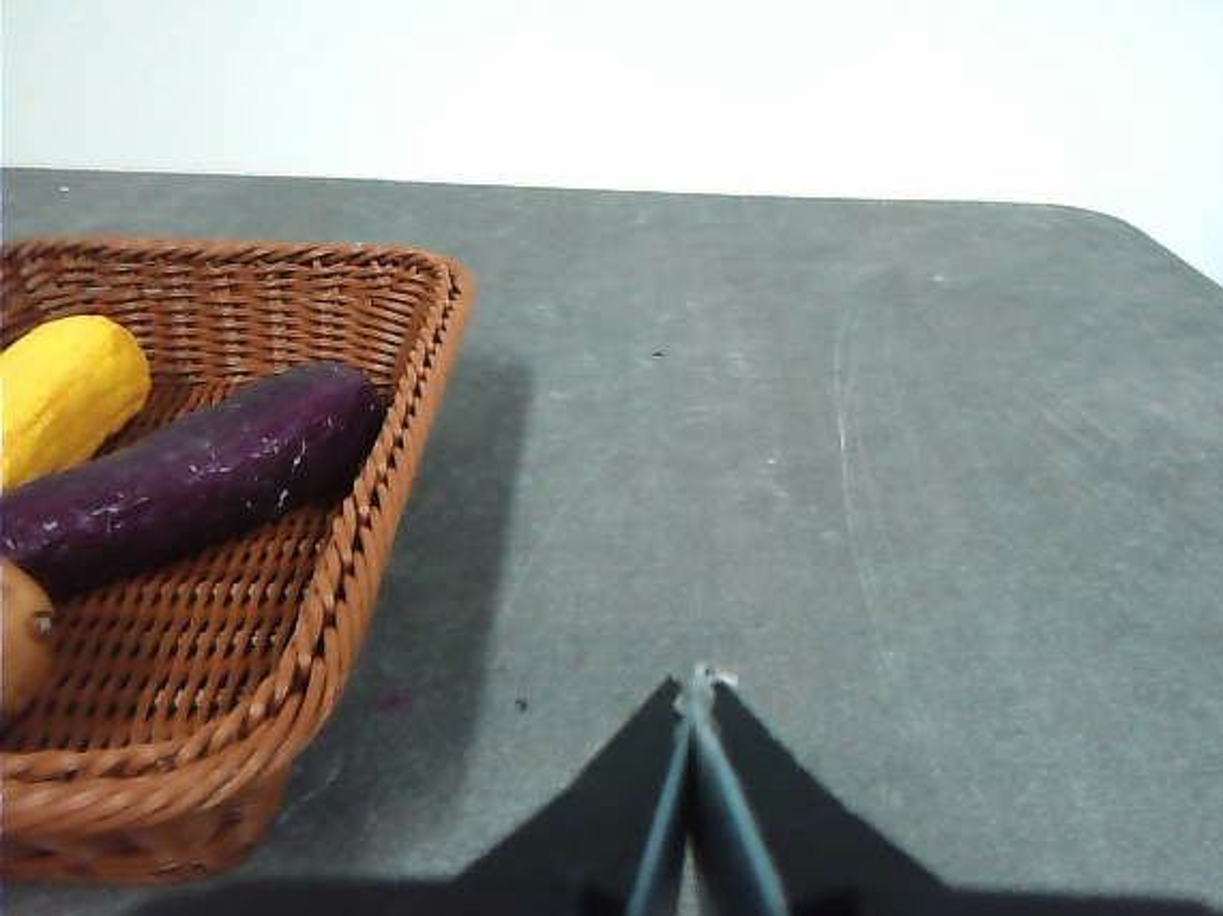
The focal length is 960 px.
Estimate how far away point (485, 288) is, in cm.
53.7
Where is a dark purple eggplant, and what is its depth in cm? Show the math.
Position in the image: (284, 445)
Endpoints: (169, 422), (214, 541)
Size in the image = √((214 − 169)² + (541 − 422)²) = 127 px
True size ≈ 4.0 cm
Depth = focal length × true size ÷ size in the image = 960 × 4.0 ÷ 127 = 30.2 cm
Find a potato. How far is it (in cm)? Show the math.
Position in the image: (26, 610)
Endpoints: (26, 575), (26, 706)
Size in the image = 706 − 575 = 131 px
True size ≈ 3.0 cm
Depth = focal length × true size ÷ size in the image = 960 × 3.0 ÷ 131 = 22.0 cm
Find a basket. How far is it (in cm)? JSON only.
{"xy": [202, 670], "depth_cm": 27.3}
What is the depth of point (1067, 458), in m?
0.43
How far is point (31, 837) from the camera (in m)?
0.17
